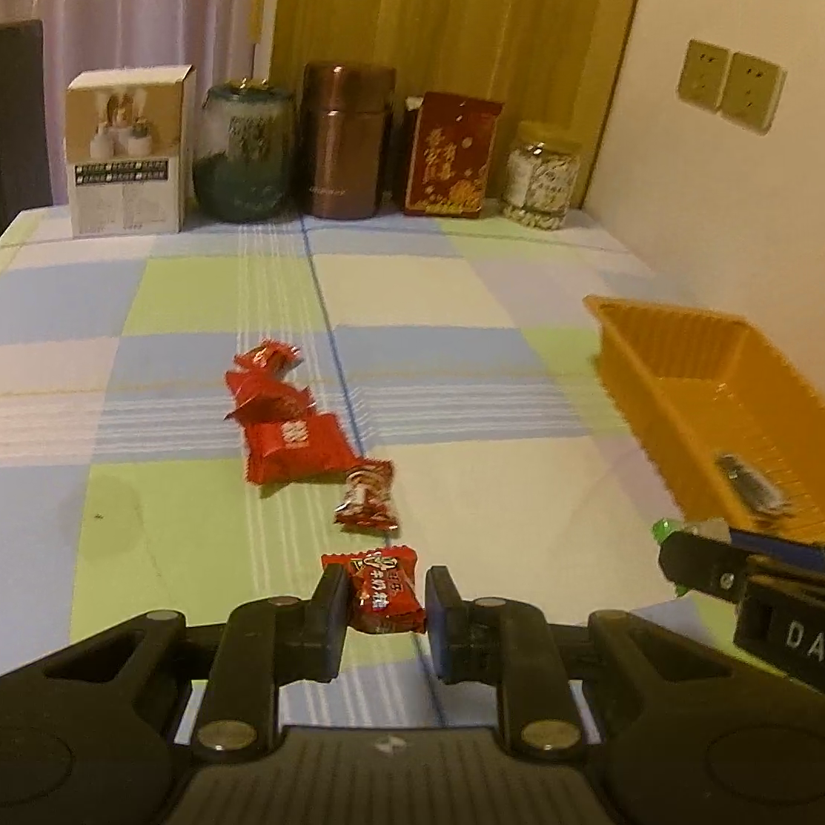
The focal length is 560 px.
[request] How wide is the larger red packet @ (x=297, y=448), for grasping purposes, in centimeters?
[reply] Roughly 3.5 cm.
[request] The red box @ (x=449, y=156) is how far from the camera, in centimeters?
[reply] Estimated at 62.1 cm.
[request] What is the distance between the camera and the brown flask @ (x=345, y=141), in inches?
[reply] Estimated at 22.8 in.
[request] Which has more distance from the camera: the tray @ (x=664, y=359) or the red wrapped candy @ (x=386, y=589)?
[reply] The tray, I'd say.
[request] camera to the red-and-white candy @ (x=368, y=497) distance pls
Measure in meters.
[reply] It's 0.316 m away.
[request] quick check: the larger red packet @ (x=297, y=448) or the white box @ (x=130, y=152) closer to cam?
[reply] The larger red packet is closer to the camera.
